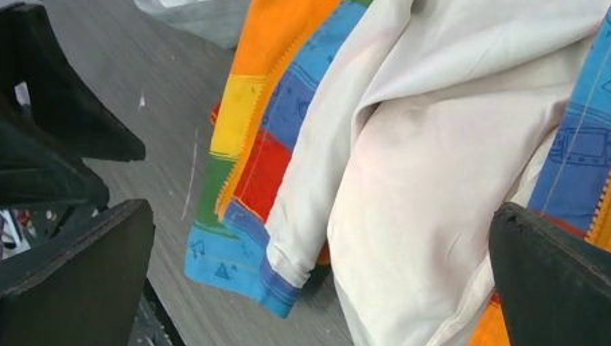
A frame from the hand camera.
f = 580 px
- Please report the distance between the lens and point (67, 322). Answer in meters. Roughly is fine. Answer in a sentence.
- In this image, the depth of point (67, 322) is roughly 0.11 meters.
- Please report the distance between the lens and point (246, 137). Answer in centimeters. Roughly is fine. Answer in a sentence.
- The distance from the camera to point (246, 137) is 40 centimeters.
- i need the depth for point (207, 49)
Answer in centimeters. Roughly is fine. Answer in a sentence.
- The depth of point (207, 49) is 53 centimeters.
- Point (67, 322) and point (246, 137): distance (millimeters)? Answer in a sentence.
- distance from point (67, 322) to point (246, 137) is roughly 300 millimeters
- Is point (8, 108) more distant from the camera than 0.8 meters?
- No
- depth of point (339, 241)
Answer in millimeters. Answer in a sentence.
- Relative to the camera, point (339, 241) sits at a depth of 315 millimeters.
